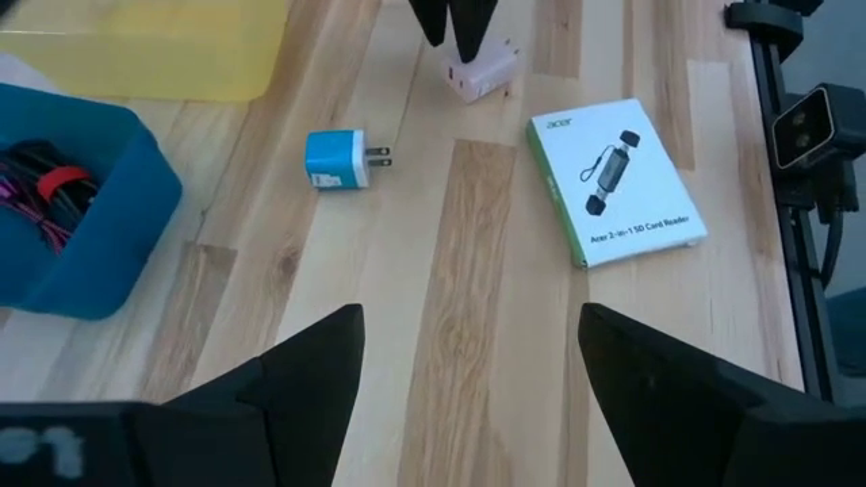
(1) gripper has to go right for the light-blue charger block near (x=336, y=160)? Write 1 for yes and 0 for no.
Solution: 0
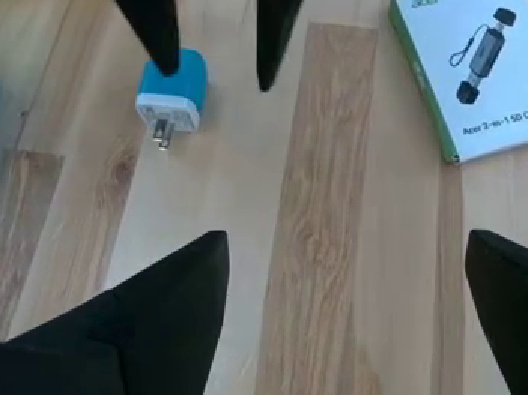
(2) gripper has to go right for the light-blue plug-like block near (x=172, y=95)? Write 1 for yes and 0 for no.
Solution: 0
